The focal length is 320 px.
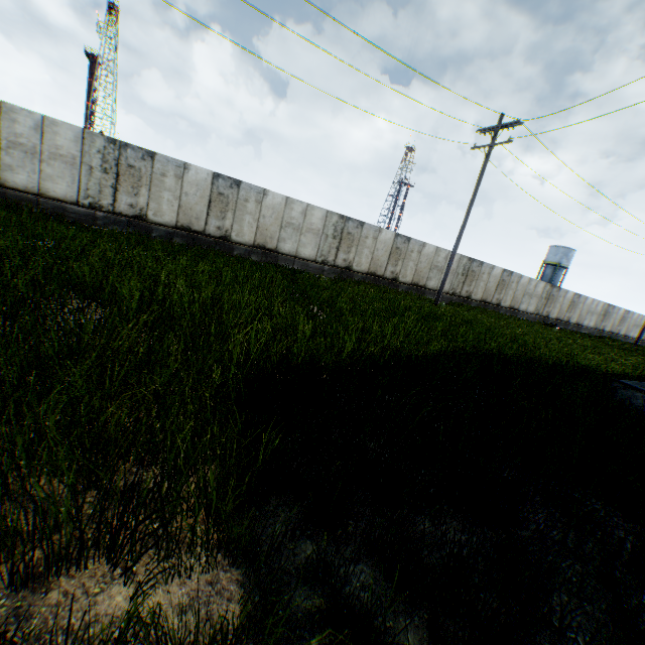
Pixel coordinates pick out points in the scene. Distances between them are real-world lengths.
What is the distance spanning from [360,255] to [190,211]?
9.62m

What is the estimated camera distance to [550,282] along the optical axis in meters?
58.5

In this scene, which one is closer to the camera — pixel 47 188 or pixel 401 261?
pixel 47 188

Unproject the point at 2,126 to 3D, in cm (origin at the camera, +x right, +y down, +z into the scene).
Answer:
(-1158, -709, 1167)

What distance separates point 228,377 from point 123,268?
5.46 m

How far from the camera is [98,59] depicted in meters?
62.9

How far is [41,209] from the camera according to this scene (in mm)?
12289

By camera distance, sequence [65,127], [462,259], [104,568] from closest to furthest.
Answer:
[104,568] → [65,127] → [462,259]

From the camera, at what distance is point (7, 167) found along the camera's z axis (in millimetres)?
12055

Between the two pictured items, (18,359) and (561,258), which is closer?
(18,359)

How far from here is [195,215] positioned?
1516 centimetres

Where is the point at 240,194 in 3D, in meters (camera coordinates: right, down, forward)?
(-4.00, -6.25, 15.69)

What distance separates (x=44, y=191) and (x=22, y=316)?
13164 mm

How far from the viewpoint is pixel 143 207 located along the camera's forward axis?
14.2m

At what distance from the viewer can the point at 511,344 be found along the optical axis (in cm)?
1123

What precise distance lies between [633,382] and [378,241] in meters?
14.4

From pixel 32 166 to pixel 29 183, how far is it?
2.15 feet

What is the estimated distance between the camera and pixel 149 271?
6410 mm

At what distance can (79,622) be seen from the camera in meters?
1.39

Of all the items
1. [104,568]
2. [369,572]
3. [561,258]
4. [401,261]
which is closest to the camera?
[104,568]

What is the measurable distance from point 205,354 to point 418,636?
2.82m

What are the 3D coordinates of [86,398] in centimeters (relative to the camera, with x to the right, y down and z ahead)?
(-180, 58, 245)

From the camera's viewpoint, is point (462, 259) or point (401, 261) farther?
point (462, 259)
